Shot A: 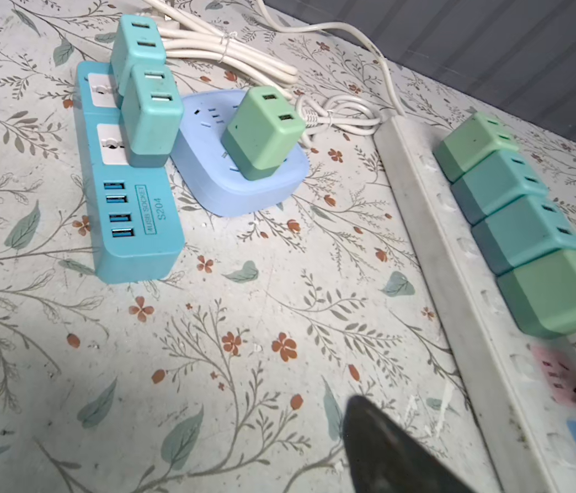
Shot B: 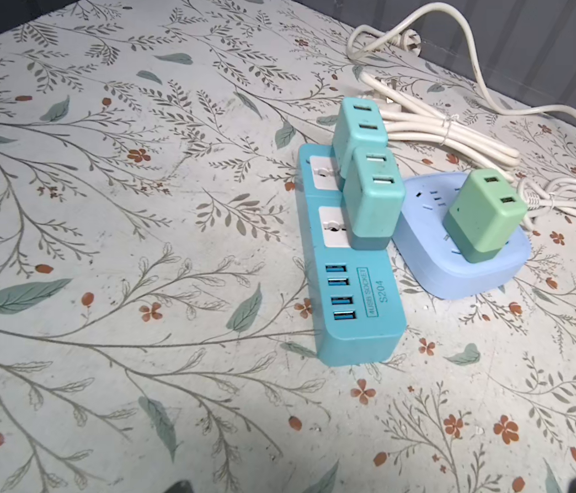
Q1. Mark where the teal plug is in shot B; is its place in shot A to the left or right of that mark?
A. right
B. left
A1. B

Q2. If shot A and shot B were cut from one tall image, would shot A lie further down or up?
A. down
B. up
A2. A

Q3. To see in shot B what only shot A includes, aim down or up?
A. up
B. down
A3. B

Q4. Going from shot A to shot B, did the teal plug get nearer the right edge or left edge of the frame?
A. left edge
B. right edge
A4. B

